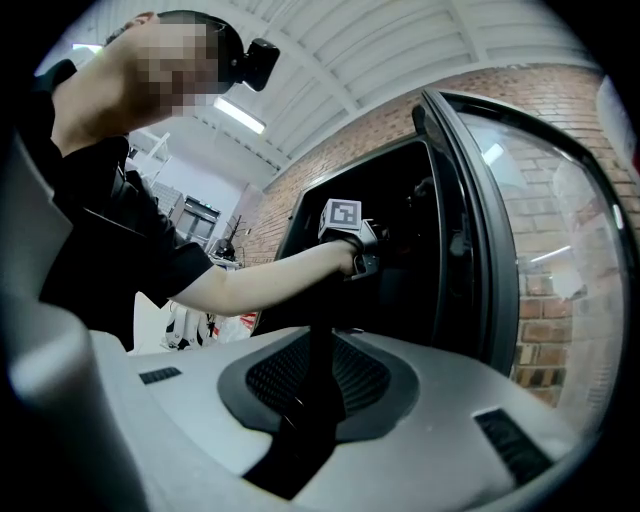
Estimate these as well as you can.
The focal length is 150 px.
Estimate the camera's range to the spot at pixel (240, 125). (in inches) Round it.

In camera coordinates, the spot at pixel (240, 125) has a depth of 70 inches.

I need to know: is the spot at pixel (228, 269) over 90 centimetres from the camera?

yes

